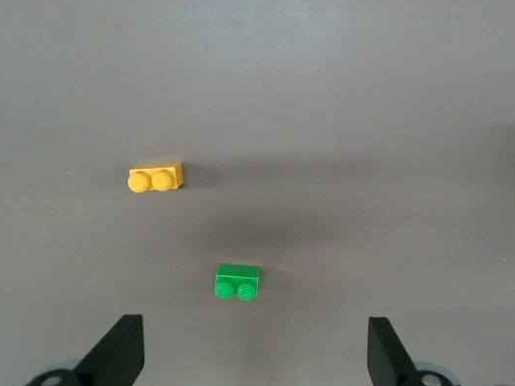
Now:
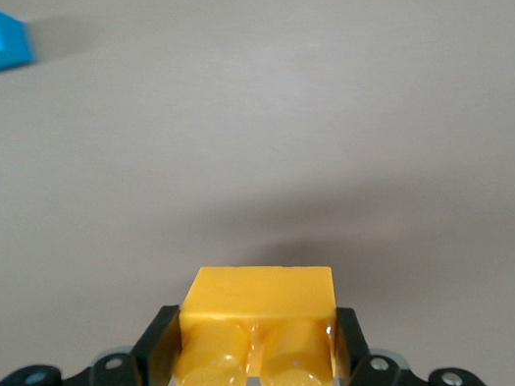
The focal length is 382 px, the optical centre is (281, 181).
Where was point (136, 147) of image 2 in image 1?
[300, 58]
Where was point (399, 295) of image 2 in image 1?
[423, 180]
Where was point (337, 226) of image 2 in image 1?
[401, 133]
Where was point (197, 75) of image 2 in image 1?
[348, 23]
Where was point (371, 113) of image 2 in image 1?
[438, 71]
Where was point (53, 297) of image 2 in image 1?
[224, 137]
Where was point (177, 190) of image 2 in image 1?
[316, 89]
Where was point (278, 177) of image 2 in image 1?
[376, 96]
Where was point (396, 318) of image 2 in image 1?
[417, 193]
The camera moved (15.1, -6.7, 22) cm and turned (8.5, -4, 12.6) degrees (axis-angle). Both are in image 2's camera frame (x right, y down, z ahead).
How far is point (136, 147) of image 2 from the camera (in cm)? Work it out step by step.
Match in image 1: (300, 58)
Lens distortion: small
Without the rotation = (300, 58) rotated by (-8.5, 4, -12.6) degrees = (305, 113)
Disparity in x = 305 - 136 = 169 px
Pixels from centre = 305 - 281 = 24 px
Depth = (focal length * move right - pixels from centre * move ahead) / disparity = (382 * 15.1 - 24 * 22) / 169 = (5768.2 - 528) / 169 = 5240.2 / 169 = 31.0 cm
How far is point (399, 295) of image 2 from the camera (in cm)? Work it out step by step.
Match in image 1: (423, 180)
Lens distortion: small
Without the rotation = (423, 180) rotated by (-8.5, 4, -12.6) degrees = (457, 202)
Disparity in y = 202 - 295 = -93 px
Pixels from centre = 202 - 181 = 21 px
Depth = (focal length * move down - pixels from centre * move ahead) / disparity = (382 * (-6.7) - 21 * 22) / (-93) = (-2559.4 - 462) / (-93) = -3021.4 / (-93) = 32.5 cm
